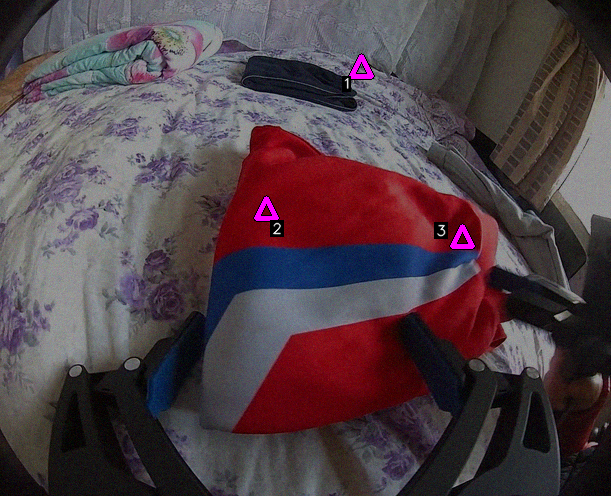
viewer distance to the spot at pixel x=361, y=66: 55.3 cm
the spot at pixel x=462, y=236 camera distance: 14.8 cm
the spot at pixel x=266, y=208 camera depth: 11.2 cm
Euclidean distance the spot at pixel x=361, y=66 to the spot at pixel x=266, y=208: 74.1 cm
